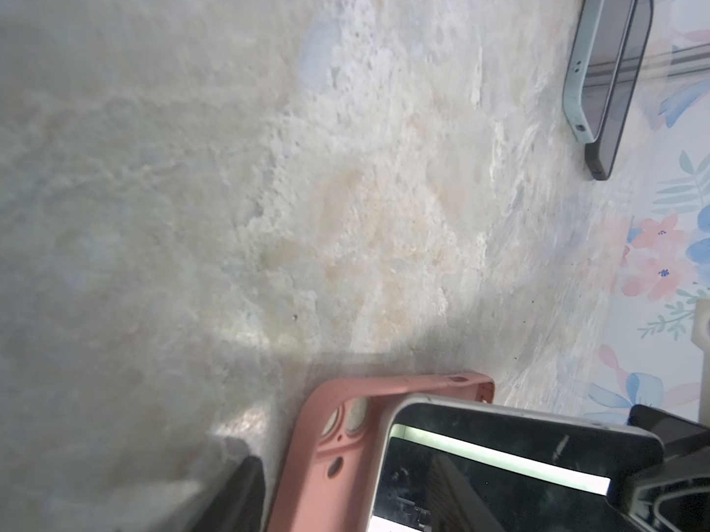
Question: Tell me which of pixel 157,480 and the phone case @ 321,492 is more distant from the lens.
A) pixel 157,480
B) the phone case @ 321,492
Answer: B) the phone case @ 321,492

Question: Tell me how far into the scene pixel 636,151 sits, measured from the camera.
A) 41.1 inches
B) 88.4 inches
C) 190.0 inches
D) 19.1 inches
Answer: D) 19.1 inches

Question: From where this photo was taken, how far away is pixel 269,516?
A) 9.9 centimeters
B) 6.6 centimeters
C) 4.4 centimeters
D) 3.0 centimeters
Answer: A) 9.9 centimeters

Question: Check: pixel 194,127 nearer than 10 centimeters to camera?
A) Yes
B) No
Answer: A) Yes

